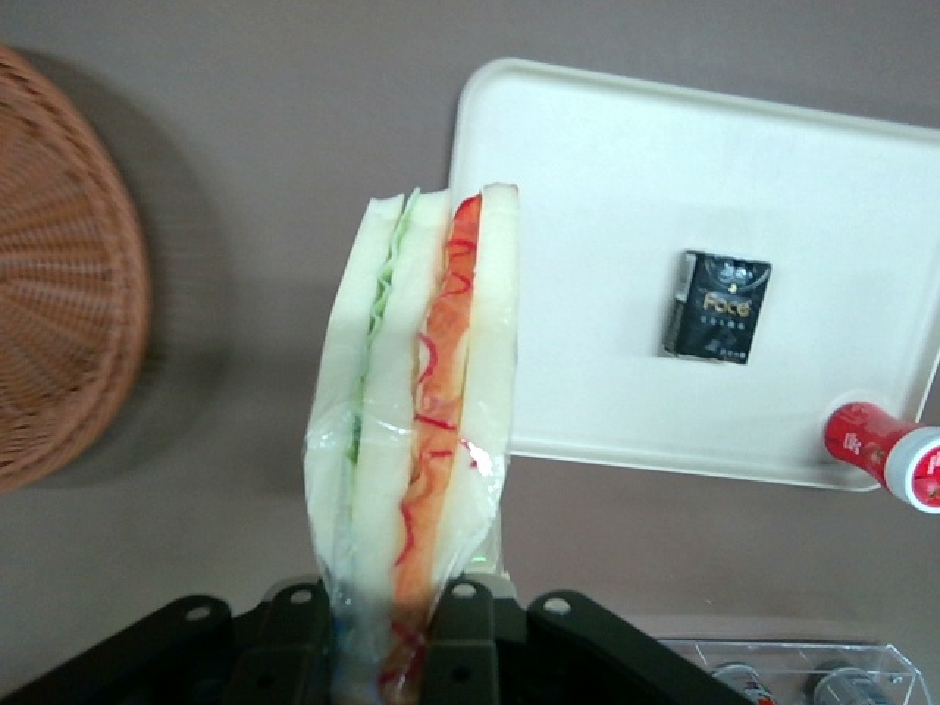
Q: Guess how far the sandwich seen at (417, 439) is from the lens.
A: Roughly 131 millimetres from the viewpoint.
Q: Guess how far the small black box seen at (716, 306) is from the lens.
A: Roughly 386 millimetres from the viewpoint.
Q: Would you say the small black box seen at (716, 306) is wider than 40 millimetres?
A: Yes
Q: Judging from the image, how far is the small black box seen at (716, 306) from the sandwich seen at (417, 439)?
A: The distance is about 315 millimetres.
